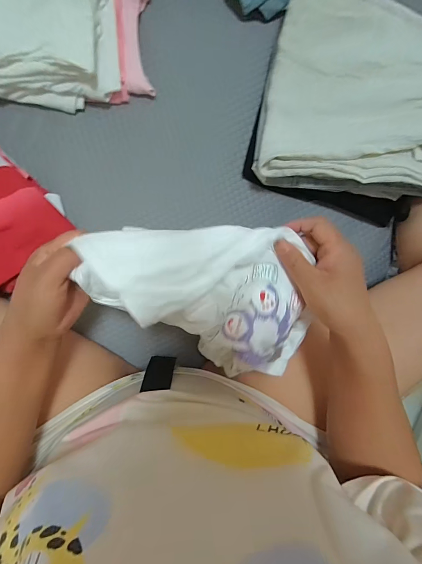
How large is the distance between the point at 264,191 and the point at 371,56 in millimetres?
220

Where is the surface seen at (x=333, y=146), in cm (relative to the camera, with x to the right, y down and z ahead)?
(16.8, -18.5, 40.5)

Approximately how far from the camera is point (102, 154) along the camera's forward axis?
17.43 inches

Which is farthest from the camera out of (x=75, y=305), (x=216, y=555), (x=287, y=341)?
(x=287, y=341)

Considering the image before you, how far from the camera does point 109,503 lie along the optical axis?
7.78 inches

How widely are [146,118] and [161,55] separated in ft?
0.327

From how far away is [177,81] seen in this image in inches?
18.27

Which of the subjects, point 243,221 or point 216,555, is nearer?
point 216,555

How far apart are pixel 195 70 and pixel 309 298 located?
0.413 meters

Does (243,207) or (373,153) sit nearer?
(373,153)

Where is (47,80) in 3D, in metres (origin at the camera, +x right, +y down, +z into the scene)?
(-0.214, -0.264, 0.388)

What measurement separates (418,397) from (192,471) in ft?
3.440

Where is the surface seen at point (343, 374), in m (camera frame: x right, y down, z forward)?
(0.140, 0.097, 0.310)

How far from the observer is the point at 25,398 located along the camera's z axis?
0.955 ft

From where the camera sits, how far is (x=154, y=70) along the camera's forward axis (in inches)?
17.85

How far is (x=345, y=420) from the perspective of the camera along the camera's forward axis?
33.1 centimetres

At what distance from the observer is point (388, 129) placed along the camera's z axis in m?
0.398

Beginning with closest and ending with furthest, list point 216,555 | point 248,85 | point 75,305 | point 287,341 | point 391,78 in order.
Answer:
point 216,555 → point 75,305 → point 287,341 → point 391,78 → point 248,85

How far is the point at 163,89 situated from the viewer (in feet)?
1.503

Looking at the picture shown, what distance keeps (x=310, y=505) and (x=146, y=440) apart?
13.6cm

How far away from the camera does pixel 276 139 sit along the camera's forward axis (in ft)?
1.378

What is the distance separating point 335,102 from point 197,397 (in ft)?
1.400
